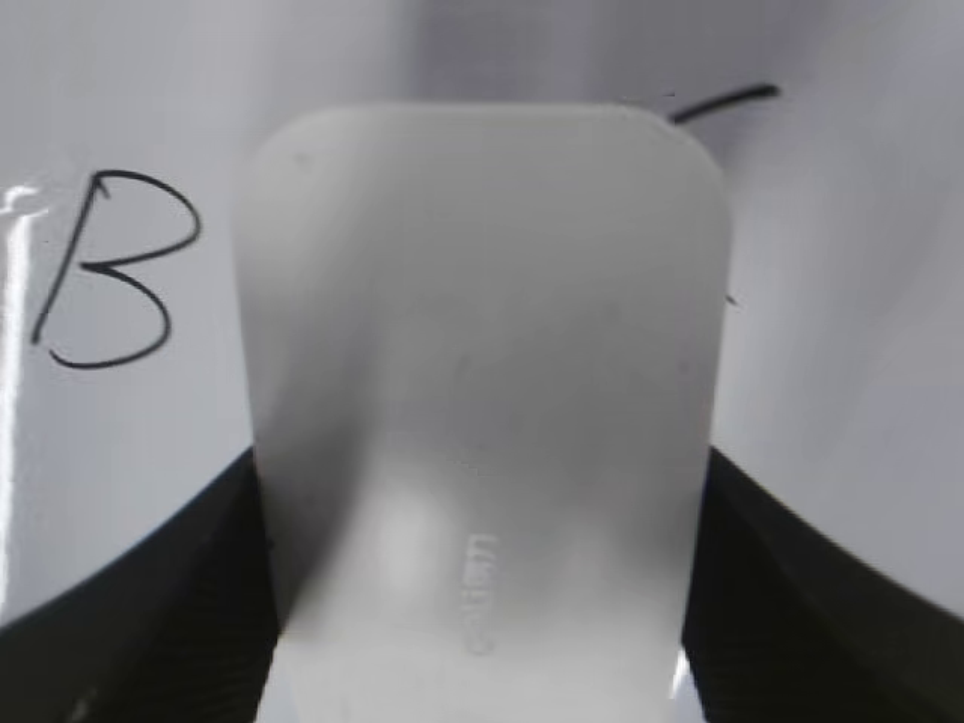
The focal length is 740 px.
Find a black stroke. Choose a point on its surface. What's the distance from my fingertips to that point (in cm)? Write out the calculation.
Where the fingertips would meet: pixel (478, 489), depth ≈ 12.1 cm
Black stroke: pixel (723, 103), depth ≈ 17.0 cm
Ahead = object depth - fingertip depth = 17.0 - 12.1 = 4.9 cm
Right of the fingertips ≈ 5.6 cm
Down from the fingertips ≈ -7.8 cm
Straight-line distance = √(ahead² + right² + down²) = √(4.9² + 5.6² + (-7.8)²) = 10.8 cm
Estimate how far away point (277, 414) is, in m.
0.101
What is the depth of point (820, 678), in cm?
6.8
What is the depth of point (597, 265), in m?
0.092
